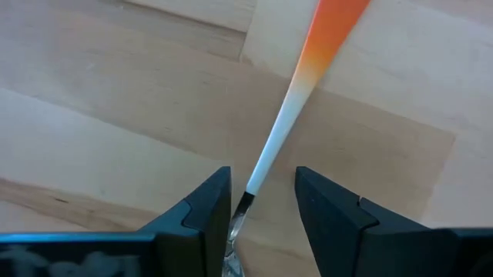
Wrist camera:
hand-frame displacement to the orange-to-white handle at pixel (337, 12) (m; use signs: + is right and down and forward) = 0.027, -0.067, 0.017
